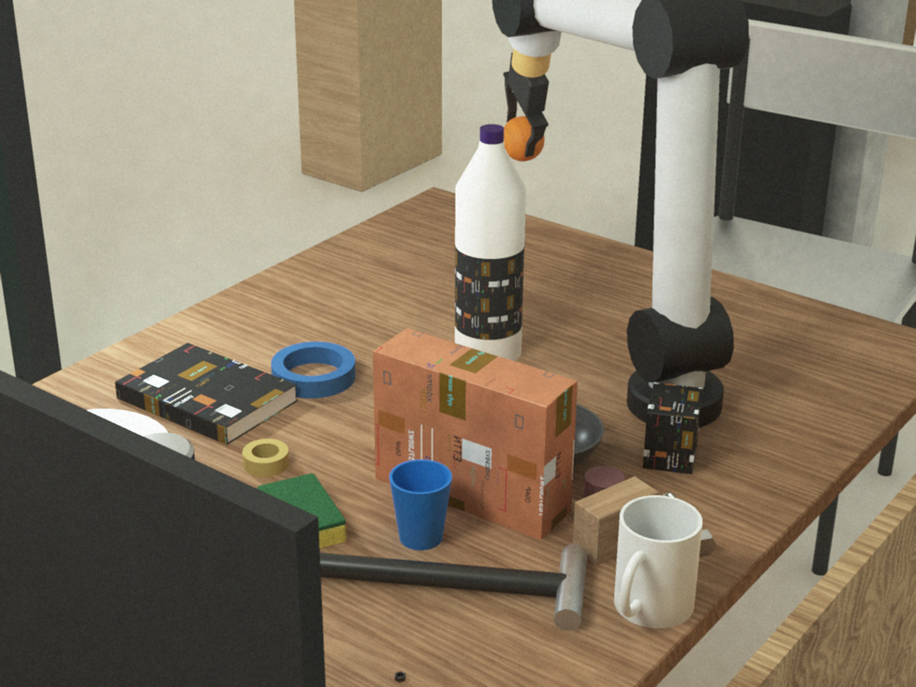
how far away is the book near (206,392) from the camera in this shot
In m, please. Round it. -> ~1.9 m
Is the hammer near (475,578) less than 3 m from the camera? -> yep
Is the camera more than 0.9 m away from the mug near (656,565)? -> yep
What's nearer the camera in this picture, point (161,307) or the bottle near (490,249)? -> the bottle near (490,249)
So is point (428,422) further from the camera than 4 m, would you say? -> nope
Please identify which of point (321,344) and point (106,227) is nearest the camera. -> point (321,344)
